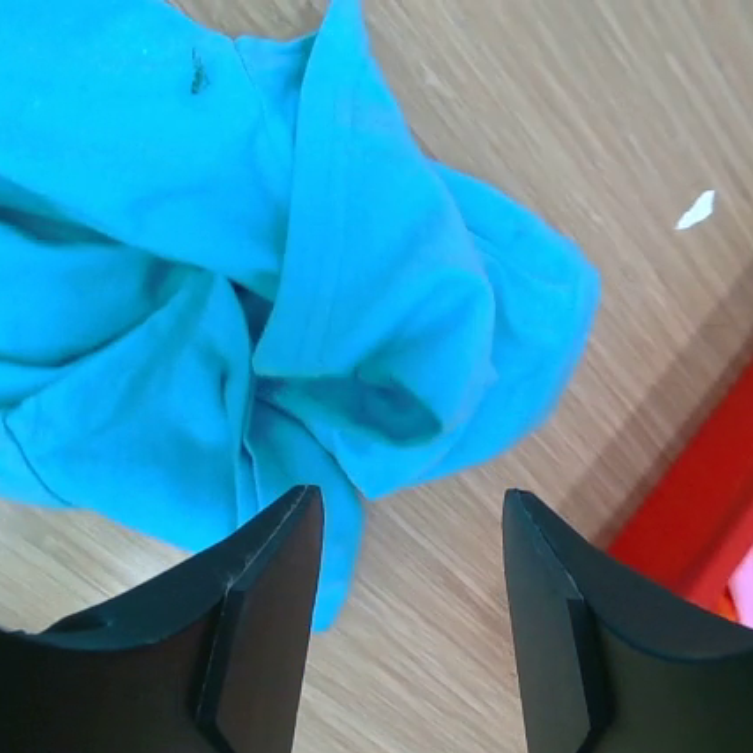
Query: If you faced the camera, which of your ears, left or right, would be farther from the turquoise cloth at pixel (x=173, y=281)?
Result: left
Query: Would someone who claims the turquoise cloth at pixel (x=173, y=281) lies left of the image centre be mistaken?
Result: no
